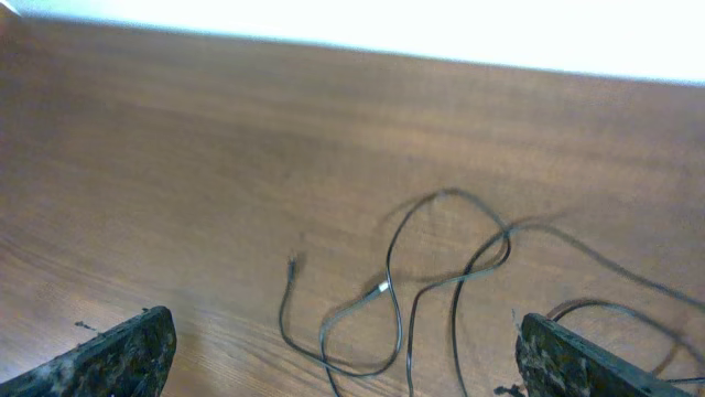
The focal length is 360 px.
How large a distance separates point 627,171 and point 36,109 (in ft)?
2.851

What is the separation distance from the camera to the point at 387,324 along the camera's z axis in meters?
0.361

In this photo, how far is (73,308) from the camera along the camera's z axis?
1.470 feet

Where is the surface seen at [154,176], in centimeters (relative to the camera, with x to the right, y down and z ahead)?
(-27.1, -2.8, 49.6)

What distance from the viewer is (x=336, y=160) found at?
0.444 metres

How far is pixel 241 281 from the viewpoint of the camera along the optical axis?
0.411 m

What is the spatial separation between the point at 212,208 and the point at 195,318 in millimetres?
133

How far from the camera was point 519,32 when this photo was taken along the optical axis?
0.400m

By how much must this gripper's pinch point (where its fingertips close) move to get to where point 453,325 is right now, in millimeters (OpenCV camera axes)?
(101, 89, 250)

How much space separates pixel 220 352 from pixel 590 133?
0.470 metres

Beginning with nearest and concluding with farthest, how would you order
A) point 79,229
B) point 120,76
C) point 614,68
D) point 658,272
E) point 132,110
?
point 658,272
point 614,68
point 79,229
point 132,110
point 120,76

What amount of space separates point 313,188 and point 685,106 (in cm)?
41.6

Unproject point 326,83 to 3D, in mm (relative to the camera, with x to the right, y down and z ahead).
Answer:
(-31, -157, 494)

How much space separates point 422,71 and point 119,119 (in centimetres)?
46.7

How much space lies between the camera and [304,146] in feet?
1.516

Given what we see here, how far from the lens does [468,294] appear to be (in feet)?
1.165

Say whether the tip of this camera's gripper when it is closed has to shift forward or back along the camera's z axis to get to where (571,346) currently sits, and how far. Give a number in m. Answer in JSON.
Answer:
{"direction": "back", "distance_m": 0.021}

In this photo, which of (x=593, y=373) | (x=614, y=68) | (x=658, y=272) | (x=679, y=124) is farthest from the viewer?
(x=614, y=68)

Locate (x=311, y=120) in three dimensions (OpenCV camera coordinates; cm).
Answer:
(-5.1, -10.1, 47.5)

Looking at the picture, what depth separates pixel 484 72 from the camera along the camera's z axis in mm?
447

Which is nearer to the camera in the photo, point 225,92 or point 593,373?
point 593,373

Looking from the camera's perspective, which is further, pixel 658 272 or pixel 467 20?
pixel 467 20

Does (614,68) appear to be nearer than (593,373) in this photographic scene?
No

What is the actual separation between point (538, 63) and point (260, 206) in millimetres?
381

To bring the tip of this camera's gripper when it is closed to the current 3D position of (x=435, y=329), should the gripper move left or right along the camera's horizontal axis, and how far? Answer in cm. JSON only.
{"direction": "right", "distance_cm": 8.5}

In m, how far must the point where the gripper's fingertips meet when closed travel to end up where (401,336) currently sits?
0.283

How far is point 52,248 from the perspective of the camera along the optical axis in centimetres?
48.9
